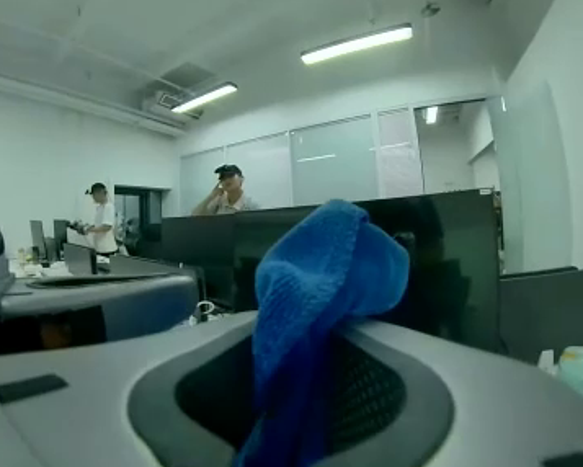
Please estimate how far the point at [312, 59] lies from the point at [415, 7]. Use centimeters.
150.1cm
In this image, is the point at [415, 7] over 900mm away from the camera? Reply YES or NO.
YES
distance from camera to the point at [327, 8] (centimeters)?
214.6cm
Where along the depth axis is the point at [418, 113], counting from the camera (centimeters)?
254.3cm
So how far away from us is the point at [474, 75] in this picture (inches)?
80.6in
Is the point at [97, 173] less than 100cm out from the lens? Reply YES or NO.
NO
